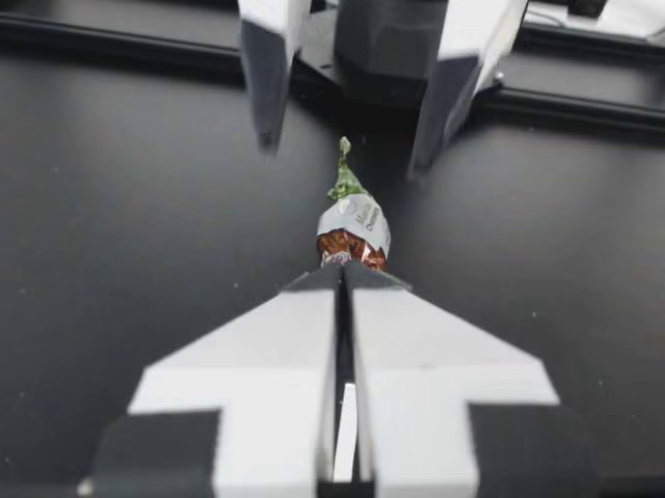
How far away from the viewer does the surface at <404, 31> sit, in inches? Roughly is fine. About 22in.
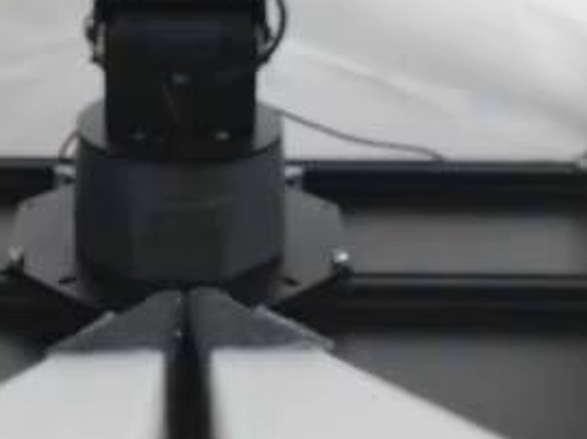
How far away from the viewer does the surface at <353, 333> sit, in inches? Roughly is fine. About 30in.
